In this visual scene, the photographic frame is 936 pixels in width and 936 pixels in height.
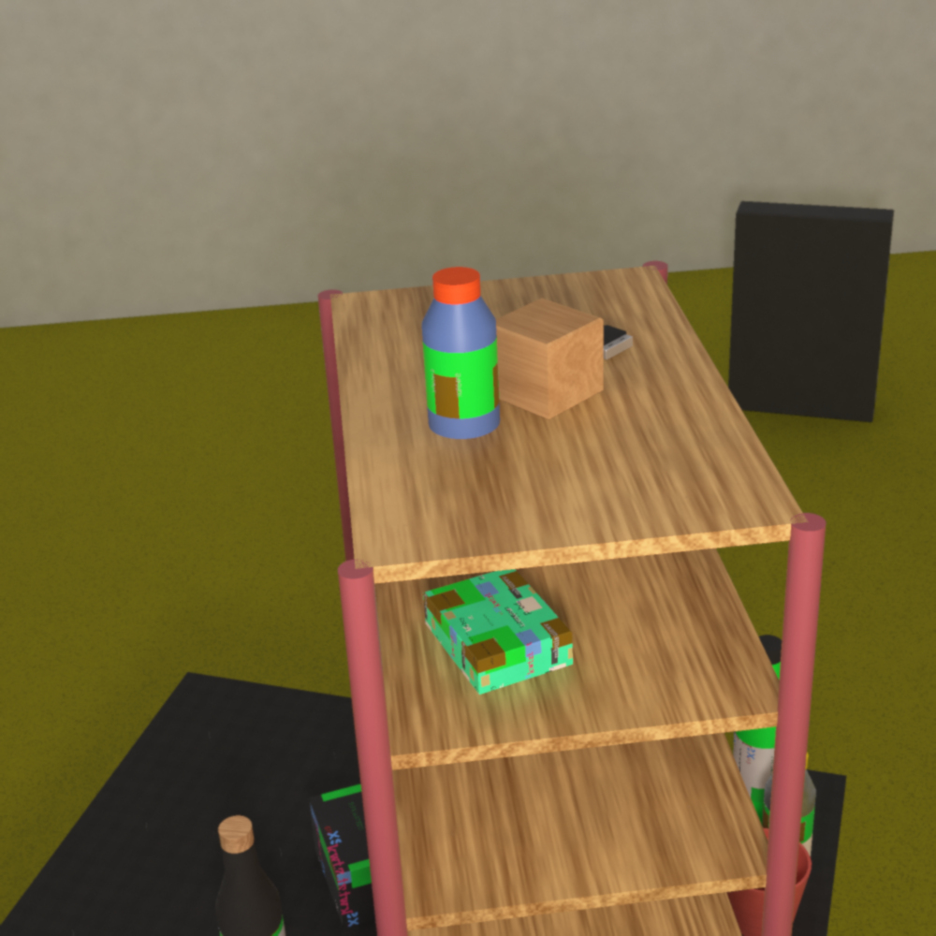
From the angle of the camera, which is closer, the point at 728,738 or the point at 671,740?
the point at 671,740

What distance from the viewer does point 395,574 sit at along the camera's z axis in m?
0.857

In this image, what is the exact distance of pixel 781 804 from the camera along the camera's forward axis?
969 mm

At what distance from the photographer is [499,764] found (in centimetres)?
111.9

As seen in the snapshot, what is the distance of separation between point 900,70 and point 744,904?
11.375ft

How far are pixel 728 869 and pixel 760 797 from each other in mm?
628

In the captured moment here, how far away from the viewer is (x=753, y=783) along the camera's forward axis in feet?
5.303

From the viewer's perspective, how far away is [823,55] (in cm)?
435.3

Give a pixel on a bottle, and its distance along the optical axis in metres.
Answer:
(460,358), 0.950 metres

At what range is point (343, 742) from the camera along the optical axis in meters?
1.807

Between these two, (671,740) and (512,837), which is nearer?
(512,837)

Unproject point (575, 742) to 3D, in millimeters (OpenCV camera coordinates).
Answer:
(67, 171, 934)

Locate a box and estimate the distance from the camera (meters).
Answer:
(498, 629), 0.984 meters

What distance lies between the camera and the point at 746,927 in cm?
150.6

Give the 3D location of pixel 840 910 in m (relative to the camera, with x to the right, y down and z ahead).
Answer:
(0.589, 0.699, 2.375)

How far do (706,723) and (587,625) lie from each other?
0.408ft

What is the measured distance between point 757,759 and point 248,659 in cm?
160.9

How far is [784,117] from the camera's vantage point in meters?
4.434

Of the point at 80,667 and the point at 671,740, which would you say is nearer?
the point at 671,740
